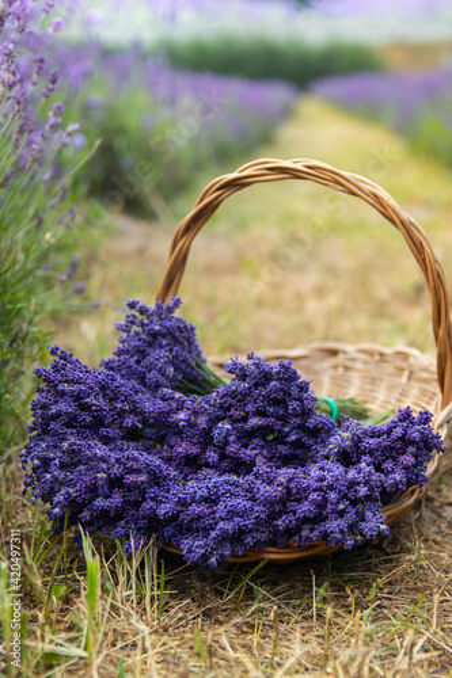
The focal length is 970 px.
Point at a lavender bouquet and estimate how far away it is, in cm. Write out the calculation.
Location: (209, 449)
Endpoints: (34, 421), (425, 482)
Apparent size = sqrt((425 - 34)^2 + (482 - 421)^2) = 396 px
Real size ≈ 42.0 cm
Depth = focal length * real size / apparent size = 970 * 42.0 / 396 = 102.9 cm
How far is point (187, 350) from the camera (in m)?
1.09
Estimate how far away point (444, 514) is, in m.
1.08
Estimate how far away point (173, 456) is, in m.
1.04
